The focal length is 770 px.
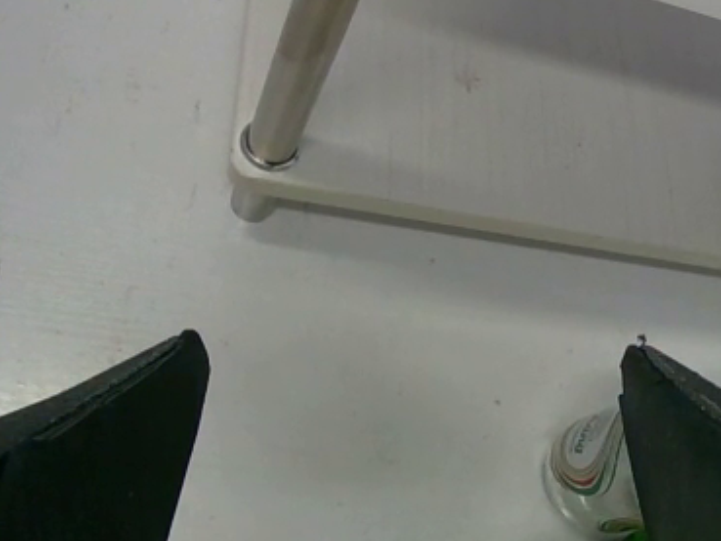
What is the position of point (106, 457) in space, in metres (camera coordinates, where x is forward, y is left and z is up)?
(0.111, 0.035, -0.026)

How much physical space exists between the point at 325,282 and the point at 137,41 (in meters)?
0.18

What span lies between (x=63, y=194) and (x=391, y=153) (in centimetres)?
17.7

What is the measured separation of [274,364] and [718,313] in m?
0.32

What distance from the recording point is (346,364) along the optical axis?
0.43 meters

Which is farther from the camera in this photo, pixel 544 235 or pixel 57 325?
pixel 544 235

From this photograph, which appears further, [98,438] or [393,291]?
[393,291]

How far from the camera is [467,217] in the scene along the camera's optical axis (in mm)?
419

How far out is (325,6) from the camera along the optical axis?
28.5cm

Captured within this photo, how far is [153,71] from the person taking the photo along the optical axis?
18.38 inches

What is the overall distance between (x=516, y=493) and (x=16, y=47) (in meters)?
0.38

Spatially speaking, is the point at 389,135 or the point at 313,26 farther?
the point at 389,135

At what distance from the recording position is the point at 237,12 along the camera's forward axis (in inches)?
19.63

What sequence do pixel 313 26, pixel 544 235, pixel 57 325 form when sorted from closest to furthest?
pixel 313 26, pixel 57 325, pixel 544 235

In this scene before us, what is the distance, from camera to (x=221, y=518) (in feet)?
1.28

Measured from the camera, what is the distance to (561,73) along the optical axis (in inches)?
18.56

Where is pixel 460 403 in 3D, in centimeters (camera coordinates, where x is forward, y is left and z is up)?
(44.5, -5.9, -7.8)

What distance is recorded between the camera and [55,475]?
0.10 meters

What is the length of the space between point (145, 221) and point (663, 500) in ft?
1.19

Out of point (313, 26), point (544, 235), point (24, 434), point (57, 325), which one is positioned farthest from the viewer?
point (544, 235)

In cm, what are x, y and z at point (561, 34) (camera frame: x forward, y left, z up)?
(48.3, -13.0, 15.3)

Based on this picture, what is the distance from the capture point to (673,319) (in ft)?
1.67

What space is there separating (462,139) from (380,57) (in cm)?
6.6
